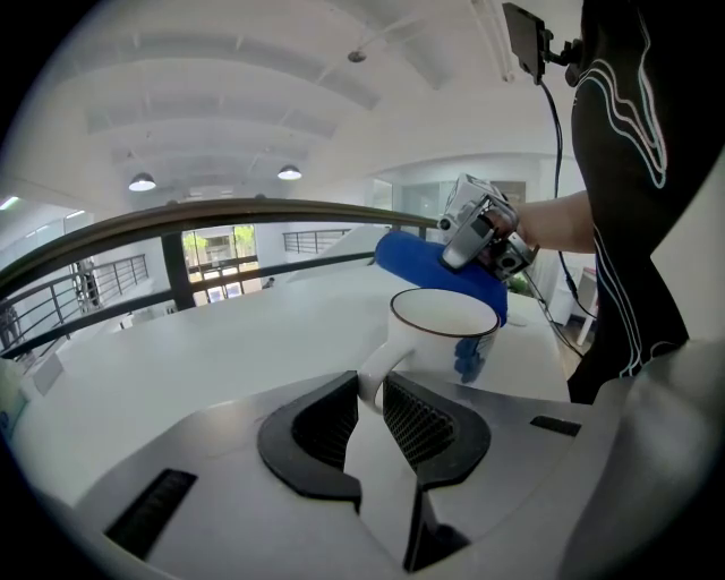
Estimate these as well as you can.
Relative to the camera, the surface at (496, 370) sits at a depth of 18.2 centimeters.
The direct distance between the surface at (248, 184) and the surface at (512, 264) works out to 749.4 centimeters.
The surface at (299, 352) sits 21.5 centimeters from the camera.
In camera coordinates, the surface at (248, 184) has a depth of 487.5 centimeters.
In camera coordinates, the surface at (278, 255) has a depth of 733.2 centimeters.
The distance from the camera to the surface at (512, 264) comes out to 18.9 centimeters.
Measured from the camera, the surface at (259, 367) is 18.2 centimeters away.
